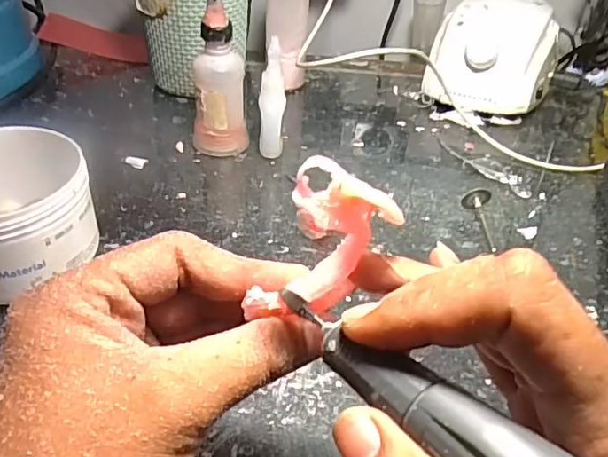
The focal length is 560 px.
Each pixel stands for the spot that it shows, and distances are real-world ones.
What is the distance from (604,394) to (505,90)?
410 mm

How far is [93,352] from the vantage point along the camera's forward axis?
0.522 feet

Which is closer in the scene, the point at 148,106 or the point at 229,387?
the point at 229,387

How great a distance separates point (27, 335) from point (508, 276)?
0.131m

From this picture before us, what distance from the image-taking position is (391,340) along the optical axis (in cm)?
14.4

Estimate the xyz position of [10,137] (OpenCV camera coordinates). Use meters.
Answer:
(-0.177, -0.054, 0.335)

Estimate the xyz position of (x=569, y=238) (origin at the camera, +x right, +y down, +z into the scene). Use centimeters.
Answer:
(17.9, 0.7, 37.9)

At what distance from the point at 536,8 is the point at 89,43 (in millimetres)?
440

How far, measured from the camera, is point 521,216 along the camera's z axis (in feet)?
1.299

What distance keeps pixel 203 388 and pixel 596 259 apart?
0.299m

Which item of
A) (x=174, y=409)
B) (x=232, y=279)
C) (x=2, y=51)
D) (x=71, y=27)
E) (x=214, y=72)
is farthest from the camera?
(x=71, y=27)

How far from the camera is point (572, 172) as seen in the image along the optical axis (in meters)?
0.444

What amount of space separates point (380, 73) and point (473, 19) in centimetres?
10.9

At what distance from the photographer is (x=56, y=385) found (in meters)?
0.152

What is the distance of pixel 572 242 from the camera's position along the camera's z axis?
0.376m

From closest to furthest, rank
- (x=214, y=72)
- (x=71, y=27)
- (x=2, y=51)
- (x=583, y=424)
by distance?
(x=583, y=424) < (x=214, y=72) < (x=2, y=51) < (x=71, y=27)

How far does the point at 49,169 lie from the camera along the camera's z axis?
13.97 inches

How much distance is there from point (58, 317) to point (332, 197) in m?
0.088

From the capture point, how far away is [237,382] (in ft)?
0.546

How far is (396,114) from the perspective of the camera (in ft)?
1.663

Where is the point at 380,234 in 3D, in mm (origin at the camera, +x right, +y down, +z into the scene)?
(51, 4, 371)

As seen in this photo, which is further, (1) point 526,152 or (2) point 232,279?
(1) point 526,152

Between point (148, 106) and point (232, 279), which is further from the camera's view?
point (148, 106)
